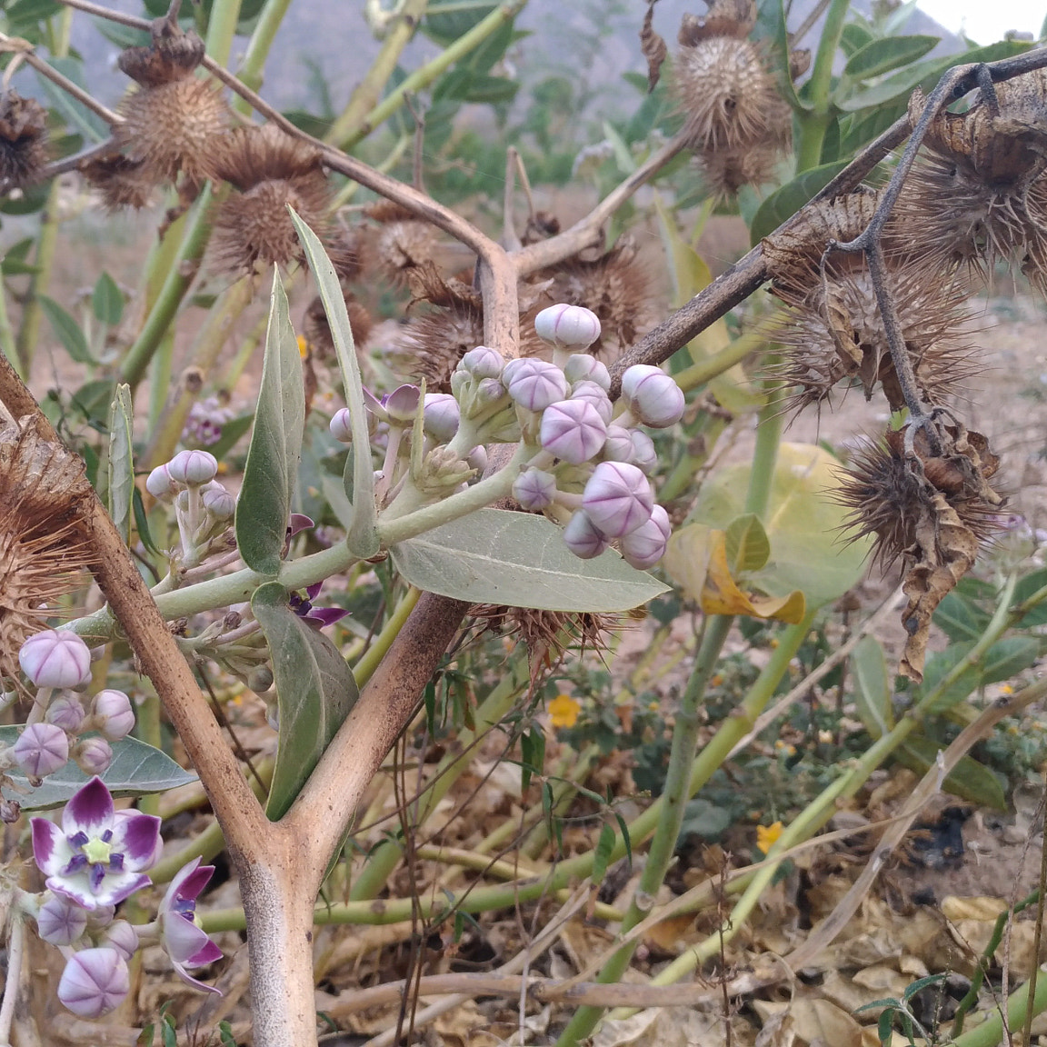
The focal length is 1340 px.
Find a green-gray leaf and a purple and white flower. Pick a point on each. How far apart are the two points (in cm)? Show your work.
Green-gray leaf: at (353, 393), depth ≈ 20.9 cm
Purple and white flower: at (96, 848), depth ≈ 21.2 cm
Gap in the image plane ≈ 8.3 cm
Depth gap = 21.2 − 20.9 = 0.3 cm
Straight-line distance = √(gap in the image plane² + depth gap²) = √(8.3² + 0.3²) = 8.3 cm
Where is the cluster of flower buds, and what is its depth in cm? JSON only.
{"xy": [585, 436], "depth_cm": 20.8}
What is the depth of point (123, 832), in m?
0.219
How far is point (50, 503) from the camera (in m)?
0.211
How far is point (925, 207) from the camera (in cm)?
28.6
